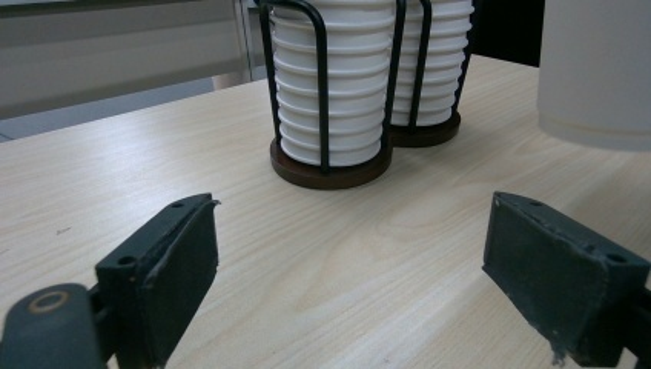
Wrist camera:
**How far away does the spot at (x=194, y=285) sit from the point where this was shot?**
3.1 inches

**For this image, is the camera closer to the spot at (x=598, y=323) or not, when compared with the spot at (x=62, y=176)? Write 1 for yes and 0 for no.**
1

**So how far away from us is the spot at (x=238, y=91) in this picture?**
17.7 inches

